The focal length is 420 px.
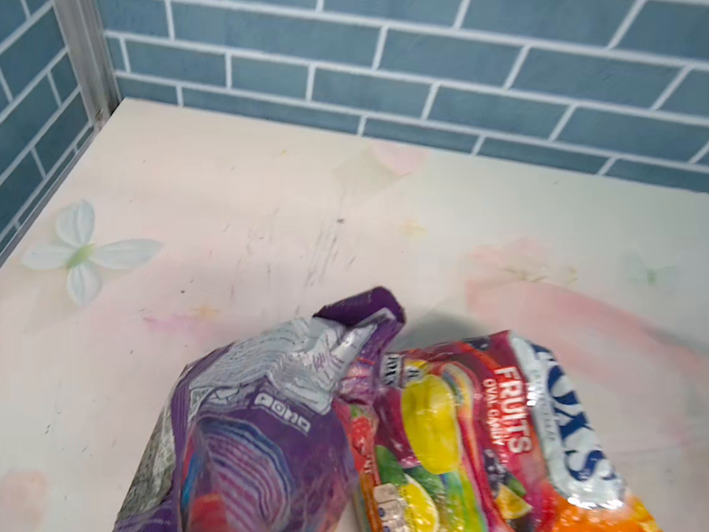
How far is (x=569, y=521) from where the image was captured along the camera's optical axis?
0.23 meters

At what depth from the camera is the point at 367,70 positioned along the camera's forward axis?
467 millimetres

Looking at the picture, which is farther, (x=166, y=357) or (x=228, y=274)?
(x=228, y=274)

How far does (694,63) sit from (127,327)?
1.657 feet

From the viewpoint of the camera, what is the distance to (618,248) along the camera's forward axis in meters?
0.44

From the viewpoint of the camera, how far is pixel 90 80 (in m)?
0.45

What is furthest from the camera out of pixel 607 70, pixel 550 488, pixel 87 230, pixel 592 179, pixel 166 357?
pixel 592 179

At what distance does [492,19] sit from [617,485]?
0.36 metres

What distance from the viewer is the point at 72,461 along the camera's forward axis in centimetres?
21.8

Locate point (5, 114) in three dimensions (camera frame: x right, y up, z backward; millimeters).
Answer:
(-329, 138, -345)

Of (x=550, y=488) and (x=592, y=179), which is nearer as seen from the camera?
(x=550, y=488)

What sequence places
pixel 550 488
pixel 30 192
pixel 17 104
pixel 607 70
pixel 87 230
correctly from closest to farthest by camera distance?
pixel 550 488
pixel 87 230
pixel 17 104
pixel 30 192
pixel 607 70

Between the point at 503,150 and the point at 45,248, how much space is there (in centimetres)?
47.1

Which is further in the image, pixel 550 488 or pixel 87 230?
pixel 87 230

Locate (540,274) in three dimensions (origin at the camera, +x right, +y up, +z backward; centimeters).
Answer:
(14.6, -1.1, -40.0)

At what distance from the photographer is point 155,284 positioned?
1.027ft

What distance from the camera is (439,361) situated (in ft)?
0.87

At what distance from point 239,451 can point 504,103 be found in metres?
0.46

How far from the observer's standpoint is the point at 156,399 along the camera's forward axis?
0.839 ft

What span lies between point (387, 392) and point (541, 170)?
321 mm

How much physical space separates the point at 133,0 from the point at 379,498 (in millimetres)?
492

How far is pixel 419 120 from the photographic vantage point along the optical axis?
50.1cm

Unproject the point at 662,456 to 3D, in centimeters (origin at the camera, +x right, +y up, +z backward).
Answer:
(19.1, -11.7, -31.6)
